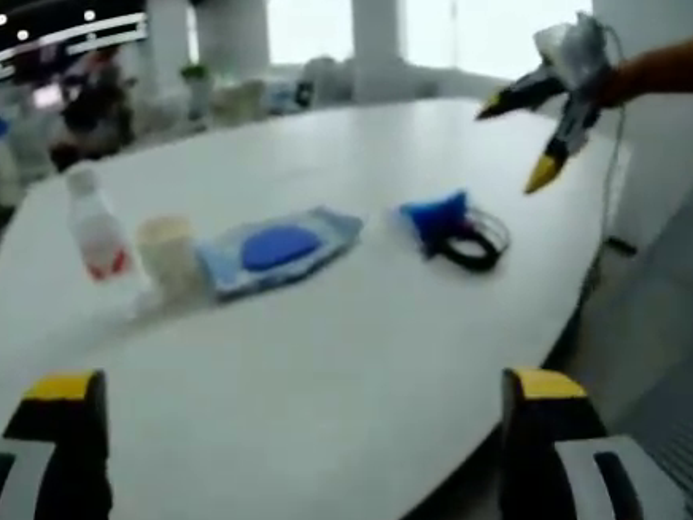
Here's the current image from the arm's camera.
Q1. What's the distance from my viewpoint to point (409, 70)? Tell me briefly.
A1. The camera's distance to point (409, 70) comes out to 1811 mm.

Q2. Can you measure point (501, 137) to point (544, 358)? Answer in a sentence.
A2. The direct distance between point (501, 137) and point (544, 358) works out to 989 mm.

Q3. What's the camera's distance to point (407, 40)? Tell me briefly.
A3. The image puts point (407, 40) at a depth of 2556 mm.

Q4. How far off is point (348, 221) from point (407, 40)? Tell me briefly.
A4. The Euclidean distance from point (407, 40) to point (348, 221) measures 2880 mm.

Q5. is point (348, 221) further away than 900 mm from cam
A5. No.

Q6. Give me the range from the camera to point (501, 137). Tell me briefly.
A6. Point (501, 137) has a depth from the camera of 1055 mm.

